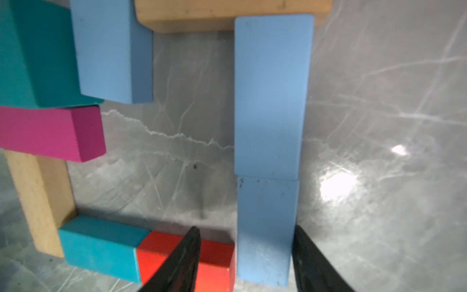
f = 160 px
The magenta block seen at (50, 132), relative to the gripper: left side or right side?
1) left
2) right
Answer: 1
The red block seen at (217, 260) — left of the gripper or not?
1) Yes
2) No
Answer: 1
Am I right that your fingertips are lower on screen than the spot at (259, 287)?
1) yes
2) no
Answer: 2
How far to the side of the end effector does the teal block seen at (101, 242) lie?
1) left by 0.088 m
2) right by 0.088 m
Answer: 1
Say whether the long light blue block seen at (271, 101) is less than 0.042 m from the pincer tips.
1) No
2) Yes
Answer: 1
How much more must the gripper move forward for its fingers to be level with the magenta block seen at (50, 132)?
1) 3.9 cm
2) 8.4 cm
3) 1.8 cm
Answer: 3
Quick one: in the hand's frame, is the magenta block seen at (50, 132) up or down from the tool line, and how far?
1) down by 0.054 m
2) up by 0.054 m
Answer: 2
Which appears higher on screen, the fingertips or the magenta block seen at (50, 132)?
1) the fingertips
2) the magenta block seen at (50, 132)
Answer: 2
